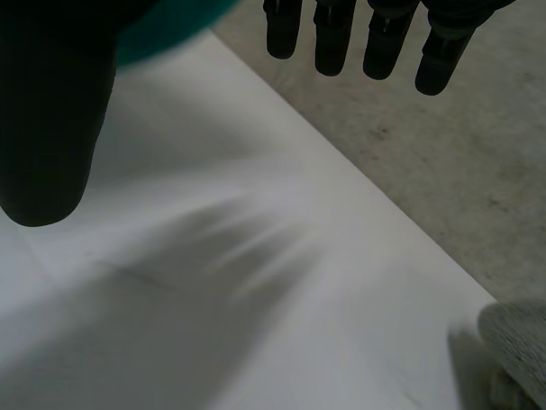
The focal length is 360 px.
nearer the camera, the spot at pixel (427, 157) or the spot at pixel (196, 213)	the spot at pixel (196, 213)
nearer the camera, the spot at pixel (431, 256) or the spot at pixel (105, 361)	the spot at pixel (105, 361)
nearer the camera, the spot at pixel (149, 122) or the spot at pixel (288, 64)	the spot at pixel (149, 122)
distance from camera to the spot at pixel (385, 271)	38 centimeters
3D dist the spot at pixel (105, 361) to the spot at pixel (149, 122)	22 centimeters
